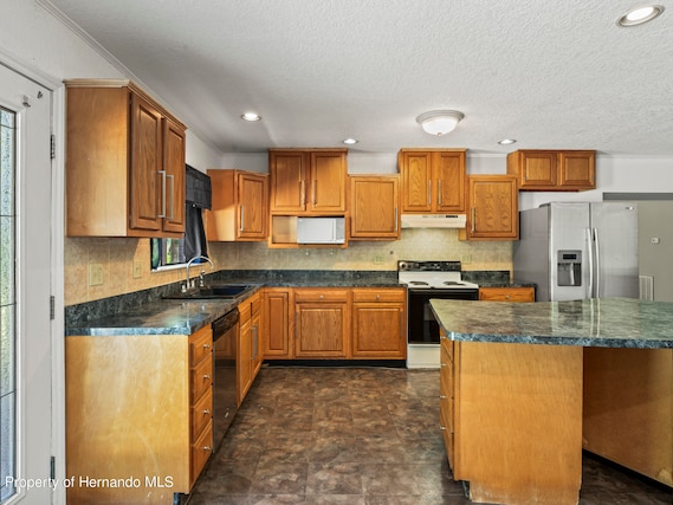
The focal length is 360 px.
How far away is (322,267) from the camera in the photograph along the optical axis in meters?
4.39

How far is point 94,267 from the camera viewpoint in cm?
196

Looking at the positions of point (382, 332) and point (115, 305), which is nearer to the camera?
point (115, 305)

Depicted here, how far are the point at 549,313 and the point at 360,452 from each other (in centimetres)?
142

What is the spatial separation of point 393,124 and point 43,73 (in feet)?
8.09

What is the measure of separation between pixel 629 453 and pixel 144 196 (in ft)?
9.74

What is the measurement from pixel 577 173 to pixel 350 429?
143 inches

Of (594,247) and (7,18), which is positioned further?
(594,247)

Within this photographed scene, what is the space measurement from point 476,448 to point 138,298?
2201 millimetres

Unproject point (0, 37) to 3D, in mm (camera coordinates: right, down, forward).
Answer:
(-1325, -850, 1421)

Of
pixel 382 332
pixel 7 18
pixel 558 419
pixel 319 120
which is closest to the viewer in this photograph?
pixel 7 18

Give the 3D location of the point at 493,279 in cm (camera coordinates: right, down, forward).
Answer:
(190, 33, 436)

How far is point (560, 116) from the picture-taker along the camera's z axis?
9.82 ft

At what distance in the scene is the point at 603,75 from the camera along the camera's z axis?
2284mm

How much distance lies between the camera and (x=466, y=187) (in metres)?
4.08

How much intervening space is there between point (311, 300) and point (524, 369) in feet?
7.94

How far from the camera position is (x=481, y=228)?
4.07 m

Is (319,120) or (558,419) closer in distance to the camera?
(558,419)

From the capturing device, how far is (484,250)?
4378 millimetres

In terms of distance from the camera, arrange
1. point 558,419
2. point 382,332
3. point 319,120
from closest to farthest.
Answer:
point 558,419, point 319,120, point 382,332

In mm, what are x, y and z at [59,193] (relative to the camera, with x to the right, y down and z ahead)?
(-1305, -279, 1699)

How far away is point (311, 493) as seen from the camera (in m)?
1.90

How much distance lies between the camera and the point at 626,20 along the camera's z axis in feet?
5.70
